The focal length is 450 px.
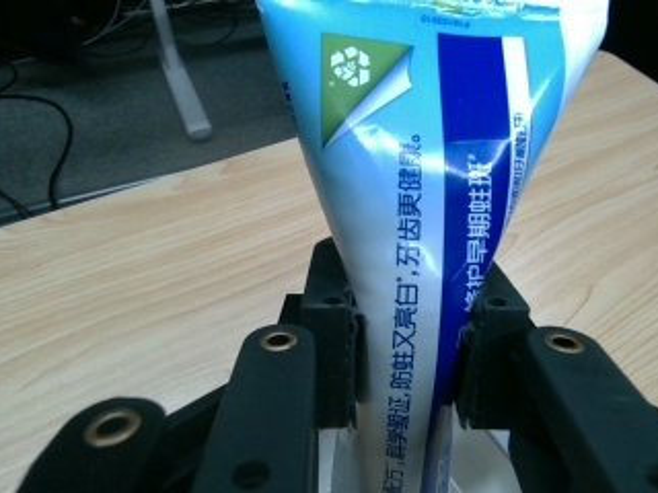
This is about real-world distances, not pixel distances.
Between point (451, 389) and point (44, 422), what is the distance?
0.254m

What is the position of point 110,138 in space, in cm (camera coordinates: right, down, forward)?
(-62.2, -30.8, 130.1)

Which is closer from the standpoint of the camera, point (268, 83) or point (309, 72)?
point (309, 72)

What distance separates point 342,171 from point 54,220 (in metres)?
0.326

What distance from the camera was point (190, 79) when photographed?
147.8cm

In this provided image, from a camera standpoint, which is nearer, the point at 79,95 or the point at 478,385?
the point at 478,385

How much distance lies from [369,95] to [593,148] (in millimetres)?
414

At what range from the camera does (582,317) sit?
29.6 centimetres

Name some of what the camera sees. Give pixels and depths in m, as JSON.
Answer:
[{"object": "toothpaste tube", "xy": [418, 194], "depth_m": 0.072}]

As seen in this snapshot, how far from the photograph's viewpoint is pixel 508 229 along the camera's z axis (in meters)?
0.342

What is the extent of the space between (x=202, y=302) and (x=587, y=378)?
264mm

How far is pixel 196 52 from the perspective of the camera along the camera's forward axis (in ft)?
5.162

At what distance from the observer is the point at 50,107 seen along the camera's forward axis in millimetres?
1370

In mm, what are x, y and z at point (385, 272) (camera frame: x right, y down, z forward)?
(10, 4, 77)

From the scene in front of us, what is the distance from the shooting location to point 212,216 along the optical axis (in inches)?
13.36

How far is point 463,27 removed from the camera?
6.9cm

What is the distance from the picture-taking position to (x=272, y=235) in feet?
1.086
